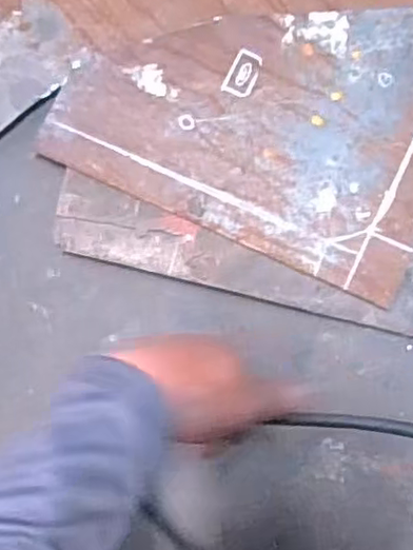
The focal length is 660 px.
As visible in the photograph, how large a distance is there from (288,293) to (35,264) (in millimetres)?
235

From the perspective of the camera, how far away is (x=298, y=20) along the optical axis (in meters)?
0.631

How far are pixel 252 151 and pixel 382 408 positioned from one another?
264 mm

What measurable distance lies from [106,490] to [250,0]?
49.5 centimetres

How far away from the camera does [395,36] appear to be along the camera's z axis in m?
0.626

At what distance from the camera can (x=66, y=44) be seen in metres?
0.631

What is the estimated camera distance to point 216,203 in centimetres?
60.2

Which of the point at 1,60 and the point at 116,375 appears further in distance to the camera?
the point at 1,60

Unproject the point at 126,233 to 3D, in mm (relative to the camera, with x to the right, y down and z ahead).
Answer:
(-72, -38, 602)

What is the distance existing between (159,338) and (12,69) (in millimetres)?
362

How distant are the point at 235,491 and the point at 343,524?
0.336ft

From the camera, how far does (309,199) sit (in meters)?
0.603

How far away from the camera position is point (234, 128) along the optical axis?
615 millimetres

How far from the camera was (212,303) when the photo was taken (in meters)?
0.599

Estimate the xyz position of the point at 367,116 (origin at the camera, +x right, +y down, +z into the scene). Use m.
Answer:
(0.148, -0.146, 0.614)

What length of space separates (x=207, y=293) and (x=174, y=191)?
9.8cm

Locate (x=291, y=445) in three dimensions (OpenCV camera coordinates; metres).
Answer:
(0.077, 0.154, 0.591)

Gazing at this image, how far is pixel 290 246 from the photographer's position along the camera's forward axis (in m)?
0.597

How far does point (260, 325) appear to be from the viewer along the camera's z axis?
1.976 feet

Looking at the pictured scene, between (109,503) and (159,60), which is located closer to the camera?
(109,503)

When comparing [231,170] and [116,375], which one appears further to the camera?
[231,170]
